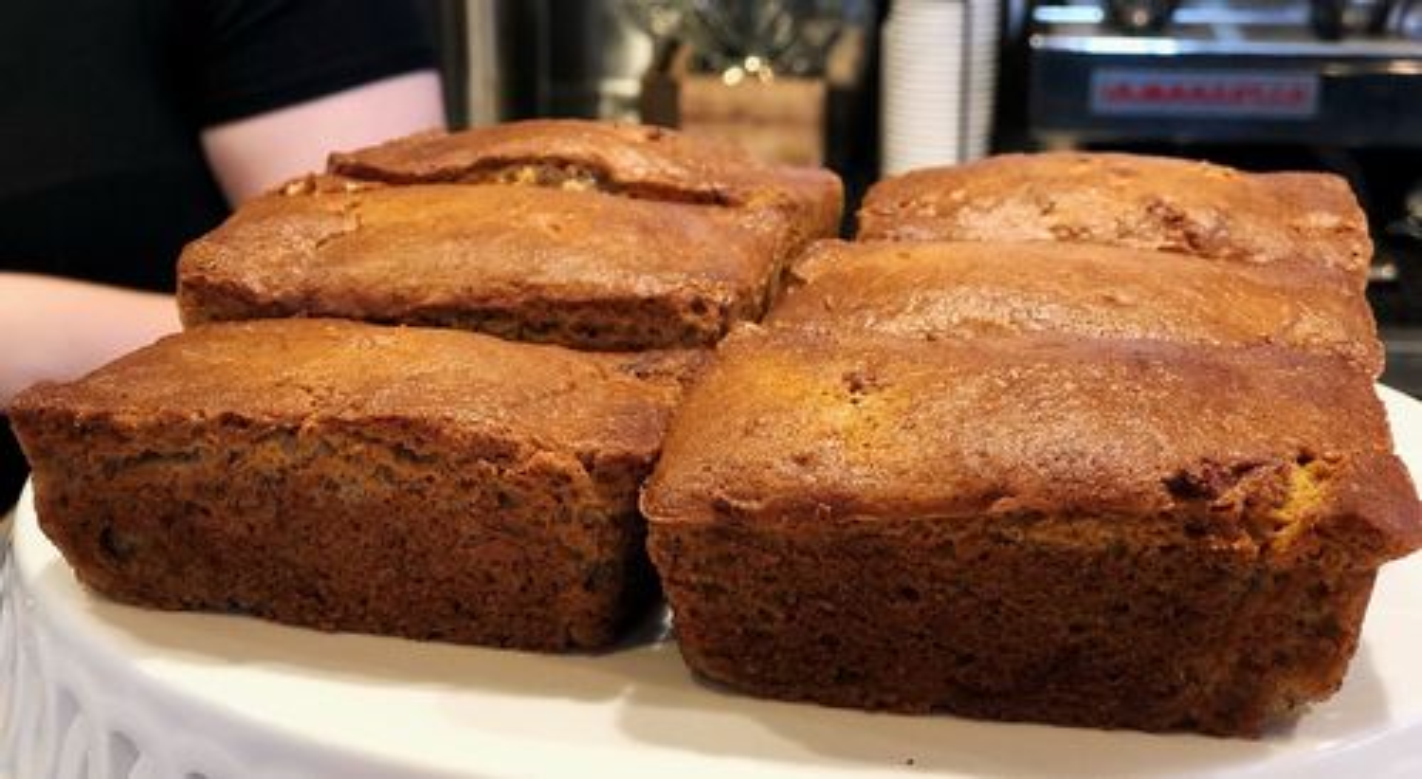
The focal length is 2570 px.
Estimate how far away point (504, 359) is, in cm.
67.0
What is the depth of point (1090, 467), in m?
0.605
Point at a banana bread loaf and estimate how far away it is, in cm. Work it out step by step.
Location: (359, 479)
Endpoints: (29, 456), (632, 490)
Size in the image = sqrt((632 - 29)^2 + (490 - 456)^2) = 604 px
Real size: about 15.5 cm
Distance from the camera = focal length * real size / size in the image = 2570 * 15.5 / 604 = 66.0 cm
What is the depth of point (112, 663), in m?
0.644
